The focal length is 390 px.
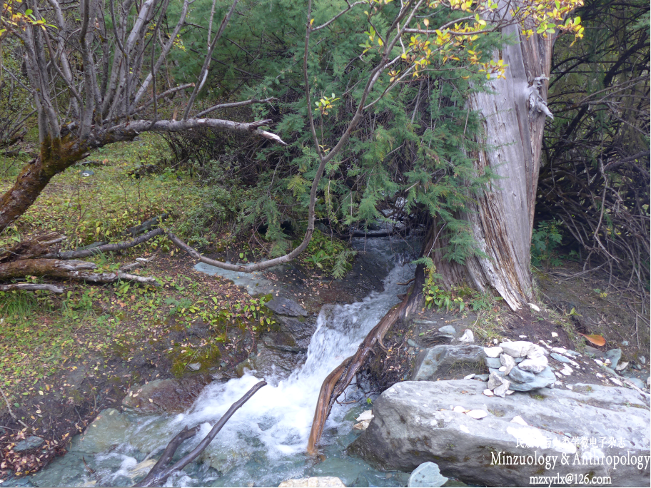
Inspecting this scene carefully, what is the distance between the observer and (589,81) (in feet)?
19.4

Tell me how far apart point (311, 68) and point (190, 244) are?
2.88 metres

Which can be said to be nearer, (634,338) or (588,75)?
(634,338)

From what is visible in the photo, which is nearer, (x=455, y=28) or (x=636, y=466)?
(x=636, y=466)

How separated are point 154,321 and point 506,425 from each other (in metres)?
3.66

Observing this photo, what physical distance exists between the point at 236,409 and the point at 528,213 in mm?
4264

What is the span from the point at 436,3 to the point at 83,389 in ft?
15.0

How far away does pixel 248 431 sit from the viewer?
3.96 meters

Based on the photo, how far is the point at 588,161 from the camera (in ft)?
19.5

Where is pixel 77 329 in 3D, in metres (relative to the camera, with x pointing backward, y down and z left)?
(-4.22, 0.92, 2.65)

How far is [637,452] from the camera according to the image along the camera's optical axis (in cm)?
298

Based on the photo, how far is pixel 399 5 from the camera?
446cm

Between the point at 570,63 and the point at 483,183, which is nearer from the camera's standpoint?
the point at 483,183

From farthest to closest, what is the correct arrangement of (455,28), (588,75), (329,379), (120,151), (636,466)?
(120,151)
(588,75)
(329,379)
(455,28)
(636,466)

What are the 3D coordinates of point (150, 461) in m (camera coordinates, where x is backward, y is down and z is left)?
(-3.48, 1.92, 1.54)

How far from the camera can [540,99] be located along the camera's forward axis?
4948mm

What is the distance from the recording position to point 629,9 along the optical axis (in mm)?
5594

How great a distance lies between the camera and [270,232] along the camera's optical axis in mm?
5370

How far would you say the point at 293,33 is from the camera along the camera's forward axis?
15.9 feet

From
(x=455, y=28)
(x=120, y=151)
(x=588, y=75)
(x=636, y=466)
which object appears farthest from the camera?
(x=120, y=151)

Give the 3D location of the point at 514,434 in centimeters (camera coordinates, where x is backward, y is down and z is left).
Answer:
(-305, 147, -146)

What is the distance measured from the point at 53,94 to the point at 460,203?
7.84m

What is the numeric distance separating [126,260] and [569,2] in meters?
5.34
